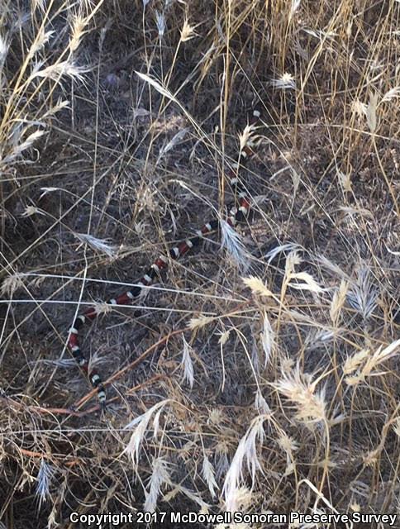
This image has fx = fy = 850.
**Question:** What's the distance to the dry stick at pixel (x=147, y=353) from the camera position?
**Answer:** Maybe 0.898 m.

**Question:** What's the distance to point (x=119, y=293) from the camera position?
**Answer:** Maybe 0.966 m.

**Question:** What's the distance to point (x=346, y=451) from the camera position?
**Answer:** Maybe 0.824 m.

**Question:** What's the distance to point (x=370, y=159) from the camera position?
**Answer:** Maybe 1.004 m.

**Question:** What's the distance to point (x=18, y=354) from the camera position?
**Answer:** Maybe 0.909 m.

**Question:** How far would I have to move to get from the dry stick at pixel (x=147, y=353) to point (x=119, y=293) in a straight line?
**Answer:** approx 0.098 m

